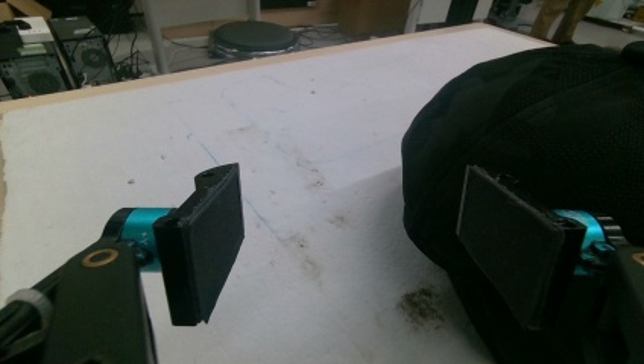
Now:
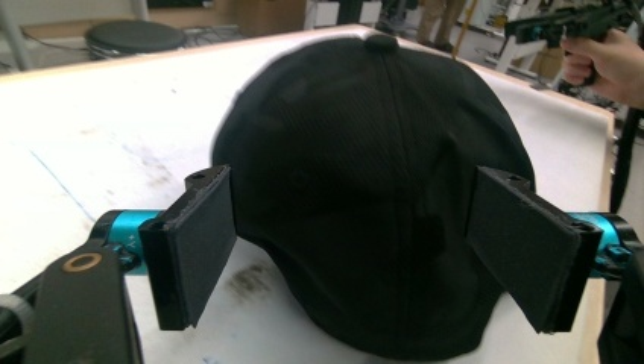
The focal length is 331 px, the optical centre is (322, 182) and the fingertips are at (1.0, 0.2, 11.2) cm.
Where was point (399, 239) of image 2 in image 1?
out of view
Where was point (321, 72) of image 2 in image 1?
[568, 88]
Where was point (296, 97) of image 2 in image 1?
[545, 120]
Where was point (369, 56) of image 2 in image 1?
[633, 71]
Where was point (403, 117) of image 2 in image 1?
out of view
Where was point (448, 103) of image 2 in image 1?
out of view
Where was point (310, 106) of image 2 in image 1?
[569, 132]
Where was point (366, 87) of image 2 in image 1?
[639, 109]
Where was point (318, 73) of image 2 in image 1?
[564, 90]
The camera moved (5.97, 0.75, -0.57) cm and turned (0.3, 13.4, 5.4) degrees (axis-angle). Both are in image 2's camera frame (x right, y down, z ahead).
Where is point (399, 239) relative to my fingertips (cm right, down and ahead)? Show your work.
Same point in image 1: out of view, so can't triangulate
Estimated depth ≈ 13.8 cm
Right of the camera = (x − centre x) × depth ÷ focal length = (399 − 322) × 13.8 ÷ 331 = 3.2 cm
Down from the camera = (y − centre y) × depth ÷ focal length = (239 − 182) × 13.8 ÷ 331 = 2.4 cm
From the fingertips = (right, down, depth) − fingertips = (3.2, 2.4, 13.8) − (1.0, 0.2, 11.2) = (2.2, 2.2, 2.6) cm
Between the fingers? no
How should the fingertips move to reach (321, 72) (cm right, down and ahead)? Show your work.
Same point in image 1: (568, 88)
Lens distortion: small
Corrected for the turn = (568, 88) rotated by (-0.3, -13.4, -5.4) degrees = (456, 85)
Disparity in x = 456 − 321 = 135 px
Pixels from centre = 456 − 322 = 134 px
Depth = (focal length × move right − pixels from centre × move ahead) ÷ disparity = (331 × 5.97 − 134 × (-0.57)) ÷ 135 = (1976.07 − (-76.38)) ÷ 135 = 2052.45 ÷ 135 = 15.2 cm
Right of the camera = (x − centre x) × depth ÷ focal length = (321 − 322) × 15.2 ÷ 331 = 0.0 cm
Down from the camera = (y − centre y) × depth ÷ focal length = (72 − 182) × 15.2 ÷ 331 = -5.1 cm
From the fingertips = (right, down, depth) − fingertips = (0.0, -5.1, 15.2) − (1.0, 0.2, 11.2) = (-1.0, -5.3, 4.0) cm
Between the fingers? no
